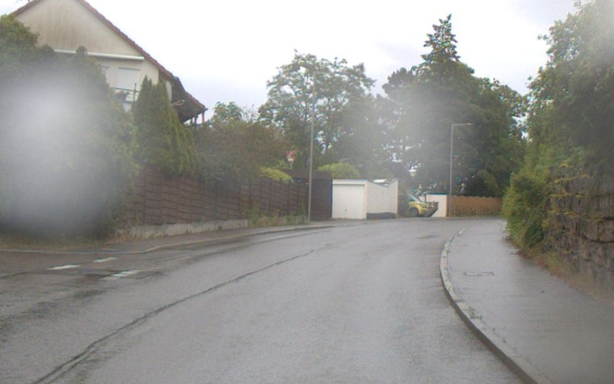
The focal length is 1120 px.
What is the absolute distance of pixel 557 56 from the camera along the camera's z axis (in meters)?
17.3

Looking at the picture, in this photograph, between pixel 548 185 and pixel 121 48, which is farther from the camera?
pixel 121 48

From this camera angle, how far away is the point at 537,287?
62.0 feet

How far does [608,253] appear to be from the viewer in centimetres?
1816

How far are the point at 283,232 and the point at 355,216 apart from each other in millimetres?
29826

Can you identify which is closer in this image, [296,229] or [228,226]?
[228,226]

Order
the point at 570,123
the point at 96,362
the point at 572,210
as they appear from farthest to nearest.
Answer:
the point at 572,210 → the point at 570,123 → the point at 96,362

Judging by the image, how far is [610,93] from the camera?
16.2 m

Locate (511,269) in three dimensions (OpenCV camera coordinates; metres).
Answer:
(4.30, 1.54, 23.42)

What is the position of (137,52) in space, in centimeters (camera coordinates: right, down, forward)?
(-625, -488, 4094)

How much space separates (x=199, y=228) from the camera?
4049cm

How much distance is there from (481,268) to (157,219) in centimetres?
1472

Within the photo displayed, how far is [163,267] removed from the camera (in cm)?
2367

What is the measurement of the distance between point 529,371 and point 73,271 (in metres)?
13.4

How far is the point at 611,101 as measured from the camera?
1632 cm

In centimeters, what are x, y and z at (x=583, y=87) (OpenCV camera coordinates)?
(412, -149, 1663)

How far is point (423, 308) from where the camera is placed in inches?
645

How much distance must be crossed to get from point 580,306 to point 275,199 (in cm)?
3864

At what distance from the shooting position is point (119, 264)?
24.0 metres

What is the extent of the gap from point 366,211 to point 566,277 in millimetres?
55215

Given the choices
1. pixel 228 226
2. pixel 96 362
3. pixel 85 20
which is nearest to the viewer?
pixel 96 362

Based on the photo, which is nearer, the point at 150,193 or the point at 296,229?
the point at 150,193

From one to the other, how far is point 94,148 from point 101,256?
2.53 m
